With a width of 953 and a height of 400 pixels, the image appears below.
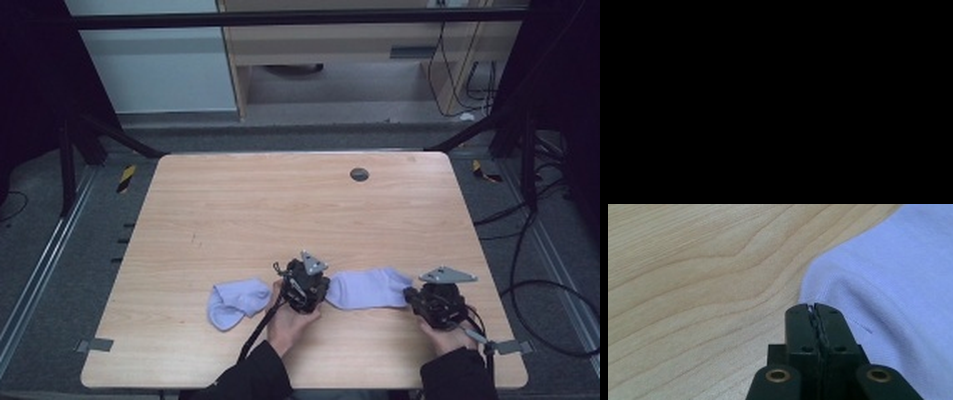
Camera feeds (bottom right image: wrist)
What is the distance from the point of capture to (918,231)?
14.6 cm

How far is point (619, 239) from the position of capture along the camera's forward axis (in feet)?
0.456

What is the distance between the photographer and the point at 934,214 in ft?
0.506

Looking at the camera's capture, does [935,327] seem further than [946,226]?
No

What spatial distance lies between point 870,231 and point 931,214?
0.035 m

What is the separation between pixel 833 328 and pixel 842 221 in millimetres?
88

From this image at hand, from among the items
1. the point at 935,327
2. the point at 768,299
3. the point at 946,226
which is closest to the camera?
the point at 935,327

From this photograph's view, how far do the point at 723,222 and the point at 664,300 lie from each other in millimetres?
51

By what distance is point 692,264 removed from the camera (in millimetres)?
135

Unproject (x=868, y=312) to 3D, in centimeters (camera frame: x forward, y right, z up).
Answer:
(10.9, 3.3, -0.4)

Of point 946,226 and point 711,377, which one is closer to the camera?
point 711,377

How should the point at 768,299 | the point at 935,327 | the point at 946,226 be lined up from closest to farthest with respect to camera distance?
the point at 935,327 < the point at 768,299 < the point at 946,226

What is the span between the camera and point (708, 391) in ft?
0.353

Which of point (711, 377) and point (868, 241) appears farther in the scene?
point (868, 241)

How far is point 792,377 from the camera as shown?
0.068 meters

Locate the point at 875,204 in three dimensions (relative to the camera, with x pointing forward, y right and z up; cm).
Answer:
(16.3, 5.2, 5.3)

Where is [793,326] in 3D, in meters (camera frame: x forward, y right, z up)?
(0.089, 0.004, -0.007)

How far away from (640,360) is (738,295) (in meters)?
0.046

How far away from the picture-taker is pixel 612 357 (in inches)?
4.37

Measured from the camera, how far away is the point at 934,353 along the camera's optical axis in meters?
0.100

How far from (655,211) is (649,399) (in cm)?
9.4

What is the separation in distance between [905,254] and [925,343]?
5.0 centimetres

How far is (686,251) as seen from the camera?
138 mm
